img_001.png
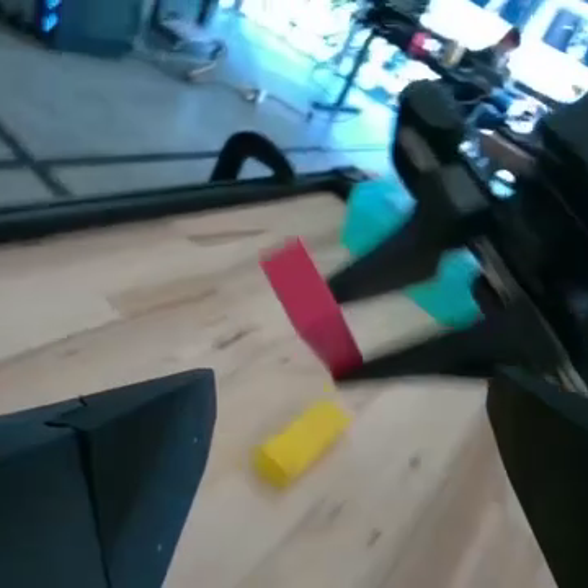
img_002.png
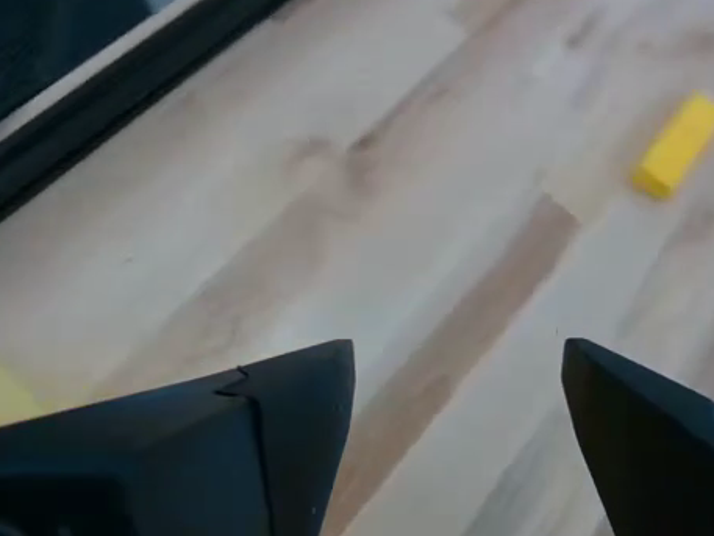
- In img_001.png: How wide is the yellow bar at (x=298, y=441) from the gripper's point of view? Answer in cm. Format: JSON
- {"answer_cm": 2.8}
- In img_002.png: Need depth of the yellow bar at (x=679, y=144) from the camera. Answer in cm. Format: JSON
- {"answer_cm": 30.4}
